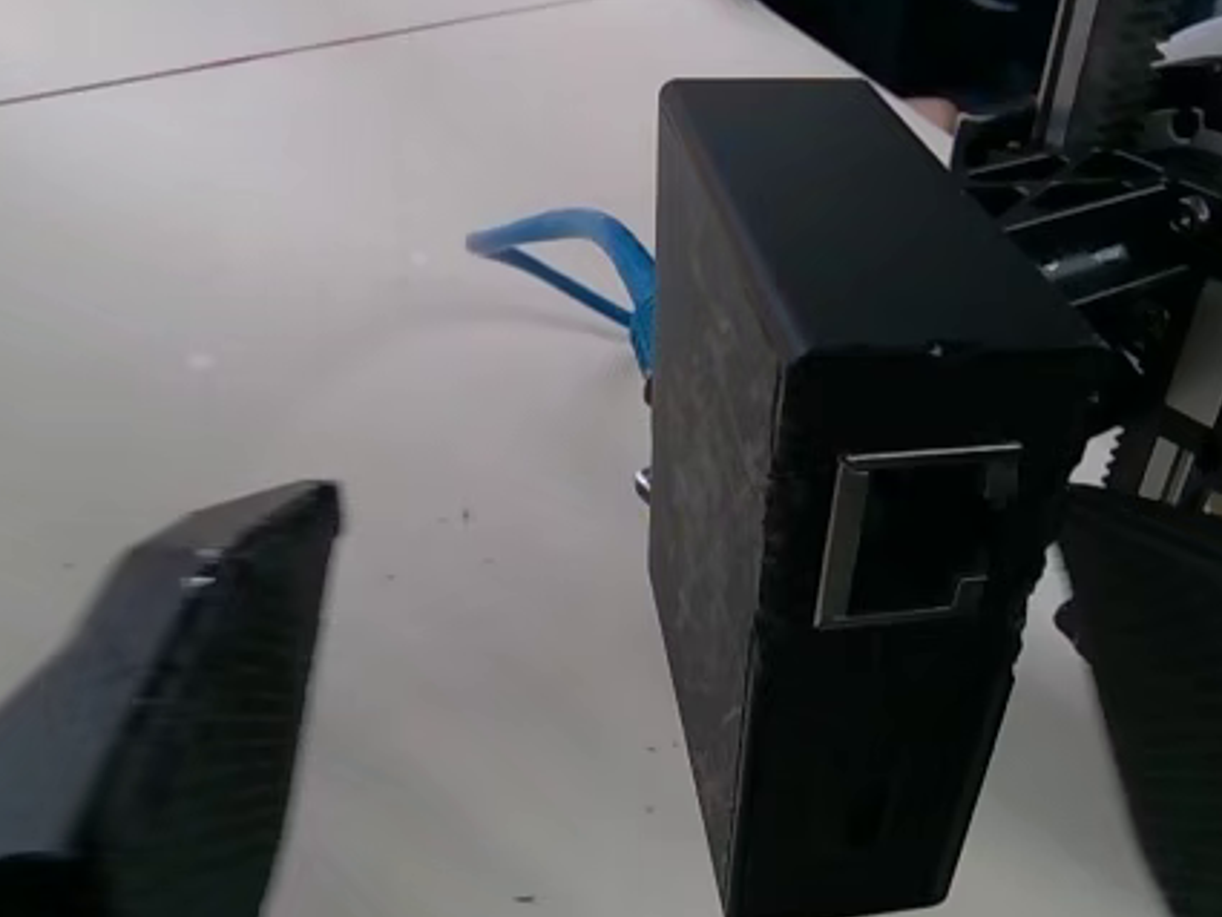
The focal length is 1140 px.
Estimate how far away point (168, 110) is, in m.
0.298
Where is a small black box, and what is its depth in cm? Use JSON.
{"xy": [875, 380], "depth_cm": 8.2}
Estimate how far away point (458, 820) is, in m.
0.187
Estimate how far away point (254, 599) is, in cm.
7.5
